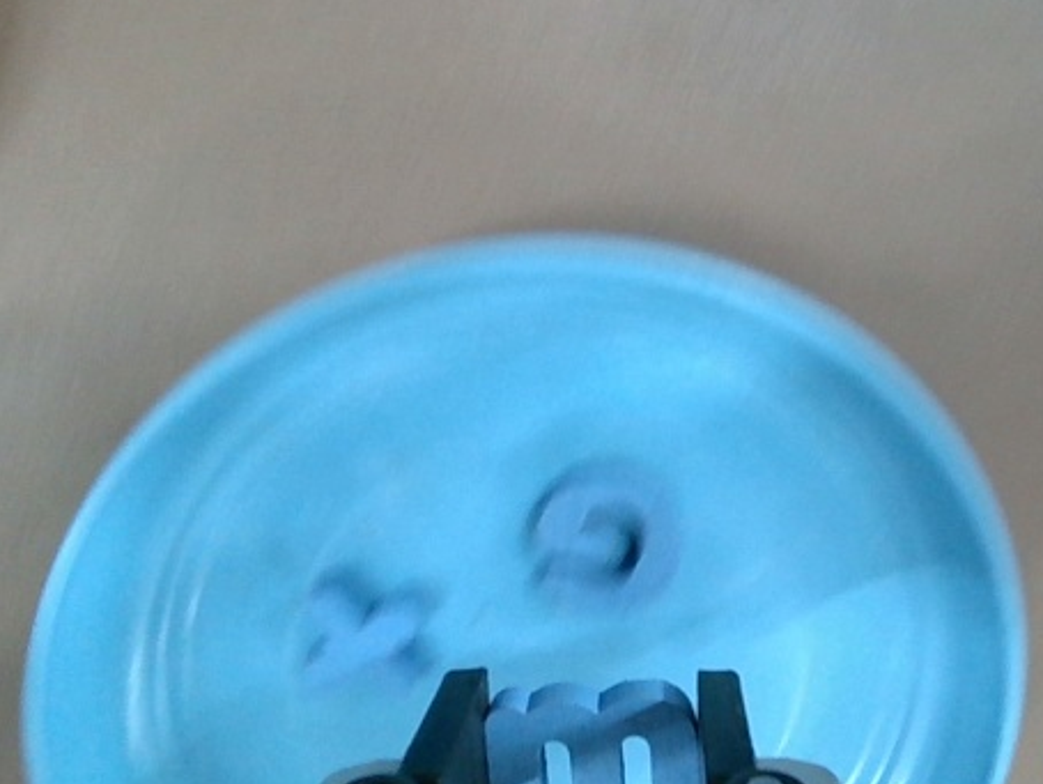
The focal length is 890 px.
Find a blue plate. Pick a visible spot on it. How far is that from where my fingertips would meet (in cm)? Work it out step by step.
Where the fingertips would meet: at (590, 716), depth ~ 16.4 cm
Blue plate: at (384, 451), depth ~ 18.1 cm
Ahead = object depth - fingertip depth = 18.1 - 16.4 = 1.7 cm
Right of the fingertips ~ -4.3 cm
Down from the fingertips ~ -4.8 cm
Distance = sqrt(ahead**2 + right**2 + down**2) = sqrt(1.7**2 + (-4.3)**2 + (-4.8)**2) = 6.7 cm
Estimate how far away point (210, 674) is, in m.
0.184
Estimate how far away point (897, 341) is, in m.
0.198
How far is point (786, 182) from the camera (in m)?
0.186
